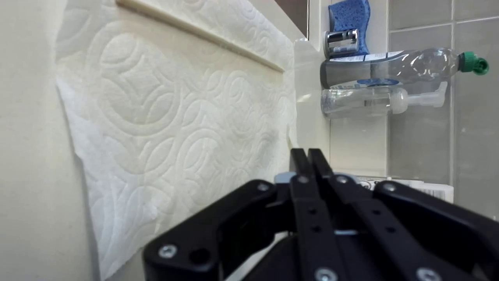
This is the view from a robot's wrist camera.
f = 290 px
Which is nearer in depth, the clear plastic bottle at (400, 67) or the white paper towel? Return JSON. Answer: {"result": "white paper towel"}
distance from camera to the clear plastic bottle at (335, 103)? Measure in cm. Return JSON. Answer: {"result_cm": 50.6}
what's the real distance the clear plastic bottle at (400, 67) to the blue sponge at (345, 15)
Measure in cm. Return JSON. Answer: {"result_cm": 15.8}
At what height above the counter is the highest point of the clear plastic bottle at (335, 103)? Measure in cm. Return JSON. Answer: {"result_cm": 17.4}
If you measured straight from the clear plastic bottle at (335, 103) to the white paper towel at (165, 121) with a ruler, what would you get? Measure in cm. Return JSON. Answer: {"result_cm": 40.1}
